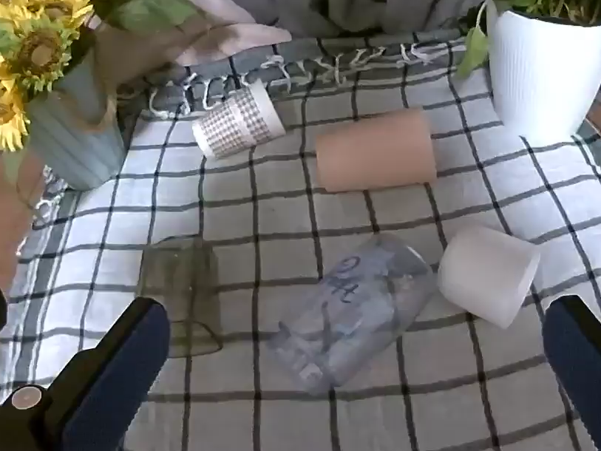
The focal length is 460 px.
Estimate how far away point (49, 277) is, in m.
0.41
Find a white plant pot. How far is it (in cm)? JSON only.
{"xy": [548, 69], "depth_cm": 39.6}
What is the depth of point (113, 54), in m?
0.53
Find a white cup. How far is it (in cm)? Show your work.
Location: (486, 270)
Edge pixels: (468, 311), (504, 233)
Size in pixels = sqrt((504 - 468)^2 + (311 - 233)^2) = 86 px
True size: about 6.4 cm
Depth = focal length * true size / size in pixels = 460 * 6.4 / 86 = 34.2 cm
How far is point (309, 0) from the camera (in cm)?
53.9
